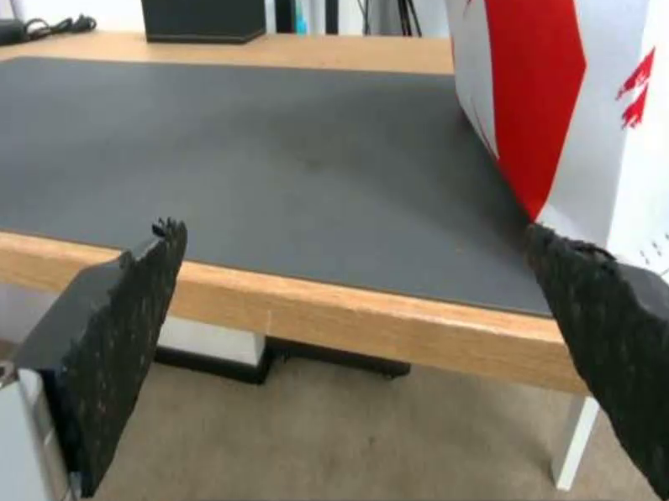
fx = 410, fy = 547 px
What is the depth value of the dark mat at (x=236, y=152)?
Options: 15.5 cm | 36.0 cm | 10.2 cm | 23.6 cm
36.0 cm
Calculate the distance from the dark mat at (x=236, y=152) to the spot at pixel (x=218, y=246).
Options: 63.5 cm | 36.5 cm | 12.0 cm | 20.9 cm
12.0 cm
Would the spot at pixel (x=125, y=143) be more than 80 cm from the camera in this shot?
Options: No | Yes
No
